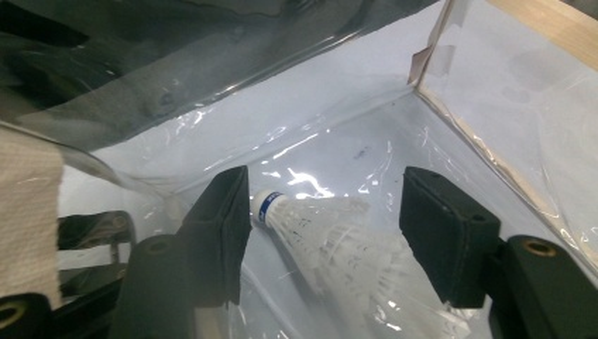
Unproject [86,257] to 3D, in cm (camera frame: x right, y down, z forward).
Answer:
(-8.2, 3.4, 11.7)

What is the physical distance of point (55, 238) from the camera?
0.10m

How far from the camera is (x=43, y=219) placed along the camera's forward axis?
0.312 feet

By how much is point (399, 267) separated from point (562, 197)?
0.14 meters

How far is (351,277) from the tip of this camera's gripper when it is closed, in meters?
0.12

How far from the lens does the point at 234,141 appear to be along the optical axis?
0.27 m

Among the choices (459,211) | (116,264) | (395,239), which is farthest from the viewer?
(395,239)

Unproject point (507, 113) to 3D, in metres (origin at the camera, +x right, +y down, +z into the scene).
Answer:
(0.183, -0.049, 0.267)

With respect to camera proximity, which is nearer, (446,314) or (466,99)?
(446,314)

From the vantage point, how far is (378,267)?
209mm

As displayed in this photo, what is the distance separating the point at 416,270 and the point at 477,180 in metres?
0.09

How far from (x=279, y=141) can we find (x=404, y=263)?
0.14 m

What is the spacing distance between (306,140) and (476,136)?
0.14 m

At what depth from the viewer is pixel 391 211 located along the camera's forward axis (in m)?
0.23

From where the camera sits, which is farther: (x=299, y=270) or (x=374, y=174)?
(x=374, y=174)

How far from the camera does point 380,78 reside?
0.966ft

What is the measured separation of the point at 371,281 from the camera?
0.673 feet

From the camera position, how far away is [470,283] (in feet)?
0.24

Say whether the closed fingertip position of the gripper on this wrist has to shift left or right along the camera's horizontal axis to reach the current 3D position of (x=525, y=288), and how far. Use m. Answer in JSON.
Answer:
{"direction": "right", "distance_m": 0.032}

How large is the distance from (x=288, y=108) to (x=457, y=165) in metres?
0.15

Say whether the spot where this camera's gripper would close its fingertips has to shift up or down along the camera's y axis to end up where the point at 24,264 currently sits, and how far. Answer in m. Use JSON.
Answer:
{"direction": "down", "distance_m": 0.022}

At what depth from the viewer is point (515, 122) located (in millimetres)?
262

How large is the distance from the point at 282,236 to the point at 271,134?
9.3 centimetres

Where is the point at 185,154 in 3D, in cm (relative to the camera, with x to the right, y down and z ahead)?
(-9.9, -1.3, 26.8)

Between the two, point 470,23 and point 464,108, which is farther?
point 470,23

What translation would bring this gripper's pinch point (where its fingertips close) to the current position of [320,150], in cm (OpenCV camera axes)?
(1.0, -2.2, 14.7)

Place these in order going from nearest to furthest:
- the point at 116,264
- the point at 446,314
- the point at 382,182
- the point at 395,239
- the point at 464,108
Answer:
1. the point at 116,264
2. the point at 446,314
3. the point at 395,239
4. the point at 382,182
5. the point at 464,108
